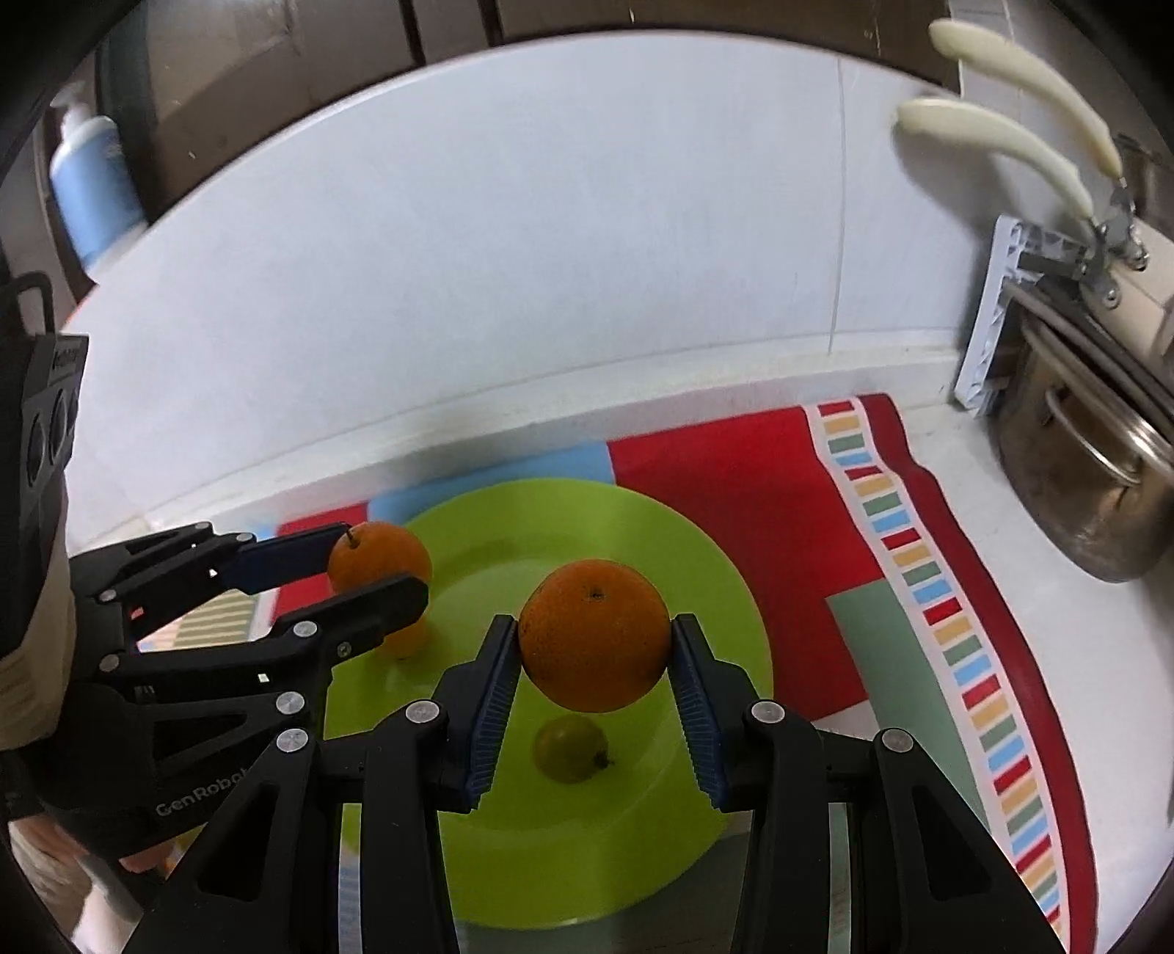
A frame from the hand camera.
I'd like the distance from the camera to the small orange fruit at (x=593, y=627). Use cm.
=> It's 9.8 cm away.
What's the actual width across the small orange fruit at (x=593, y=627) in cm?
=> It's about 3.5 cm across.
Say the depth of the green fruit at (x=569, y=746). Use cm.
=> 14.3 cm.
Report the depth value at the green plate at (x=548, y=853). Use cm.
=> The depth is 12.9 cm.
